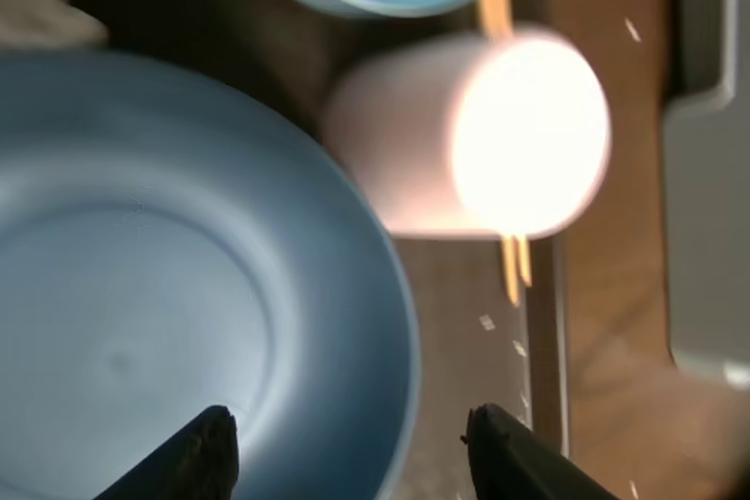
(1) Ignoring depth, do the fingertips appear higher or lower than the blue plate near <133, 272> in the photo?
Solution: lower
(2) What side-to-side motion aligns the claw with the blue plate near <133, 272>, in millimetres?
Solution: 76 mm left
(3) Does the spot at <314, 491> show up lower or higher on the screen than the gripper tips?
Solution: lower
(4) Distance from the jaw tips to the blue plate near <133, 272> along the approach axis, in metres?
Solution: 0.082 m
